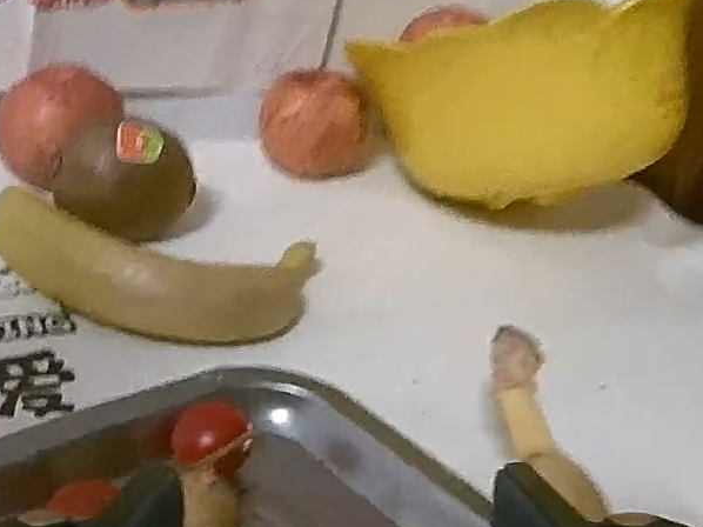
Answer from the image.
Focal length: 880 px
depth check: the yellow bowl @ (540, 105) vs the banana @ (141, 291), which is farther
yellow bowl
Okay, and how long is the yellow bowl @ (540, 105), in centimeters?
16.6
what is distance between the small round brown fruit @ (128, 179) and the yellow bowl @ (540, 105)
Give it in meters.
0.198
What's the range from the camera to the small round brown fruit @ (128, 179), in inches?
14.8
